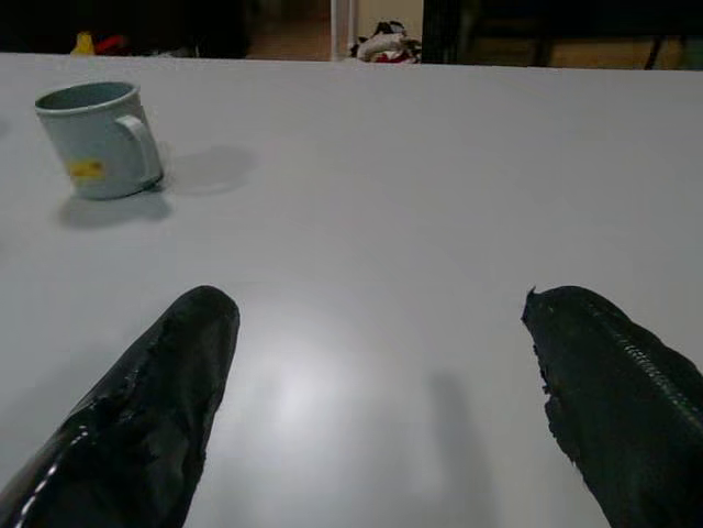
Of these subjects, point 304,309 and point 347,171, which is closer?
point 304,309

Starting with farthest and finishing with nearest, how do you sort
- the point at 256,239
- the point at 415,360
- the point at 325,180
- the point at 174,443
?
the point at 325,180, the point at 256,239, the point at 415,360, the point at 174,443

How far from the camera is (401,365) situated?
0.223m

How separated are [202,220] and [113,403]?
290 millimetres

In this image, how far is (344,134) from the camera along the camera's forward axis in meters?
0.449

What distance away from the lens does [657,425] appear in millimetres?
63

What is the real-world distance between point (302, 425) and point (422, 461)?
5.5cm

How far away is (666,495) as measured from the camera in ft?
0.200

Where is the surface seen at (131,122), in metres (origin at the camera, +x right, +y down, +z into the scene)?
(-0.172, -0.107, 0.339)

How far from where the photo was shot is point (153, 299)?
10.49 inches

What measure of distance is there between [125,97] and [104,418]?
34.8cm

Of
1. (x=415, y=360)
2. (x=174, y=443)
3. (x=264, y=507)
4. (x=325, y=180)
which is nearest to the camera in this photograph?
(x=174, y=443)

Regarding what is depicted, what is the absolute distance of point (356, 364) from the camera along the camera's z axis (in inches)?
8.86

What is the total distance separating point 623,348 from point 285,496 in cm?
15.1

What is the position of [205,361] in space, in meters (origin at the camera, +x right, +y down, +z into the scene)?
(-0.028, 0.018, 0.082)

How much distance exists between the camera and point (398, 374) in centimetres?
21.9

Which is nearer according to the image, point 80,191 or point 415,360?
point 415,360

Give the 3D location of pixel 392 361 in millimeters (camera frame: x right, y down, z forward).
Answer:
(19, 50, 226)

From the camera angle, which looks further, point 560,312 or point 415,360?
point 415,360

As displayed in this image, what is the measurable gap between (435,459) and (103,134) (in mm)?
324

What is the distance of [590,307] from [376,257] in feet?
0.690

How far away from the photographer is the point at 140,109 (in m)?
0.359

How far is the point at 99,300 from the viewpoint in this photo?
26.8cm
